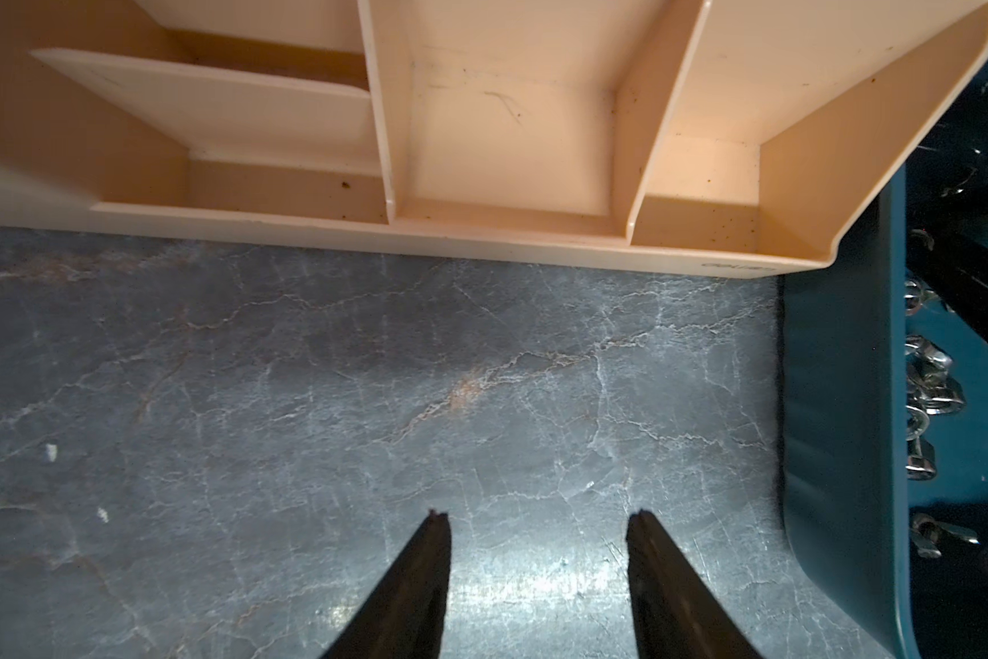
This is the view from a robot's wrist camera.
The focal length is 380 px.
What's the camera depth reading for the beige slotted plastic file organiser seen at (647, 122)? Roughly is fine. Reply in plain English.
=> The picture puts the beige slotted plastic file organiser at a depth of 5 inches.
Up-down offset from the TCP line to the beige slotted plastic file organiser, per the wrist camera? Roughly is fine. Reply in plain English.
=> In the wrist camera image, the vertical offset of the beige slotted plastic file organiser from the gripper's pointing line is 3 inches up.
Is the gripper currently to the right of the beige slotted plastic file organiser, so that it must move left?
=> no
